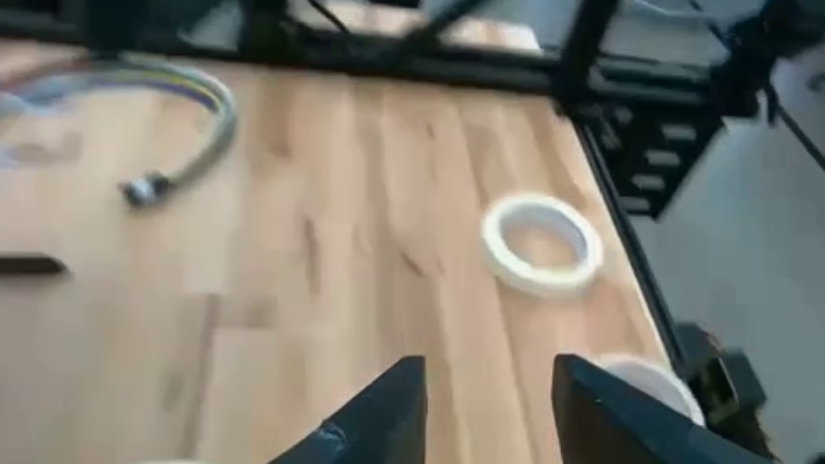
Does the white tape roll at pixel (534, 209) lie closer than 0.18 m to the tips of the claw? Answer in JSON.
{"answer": false}

